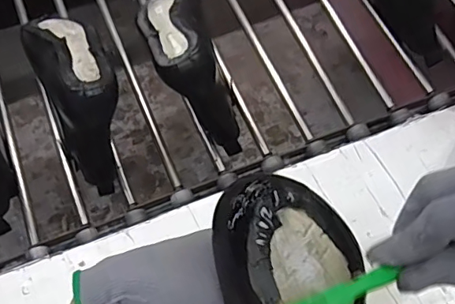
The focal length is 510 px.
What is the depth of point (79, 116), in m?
0.546
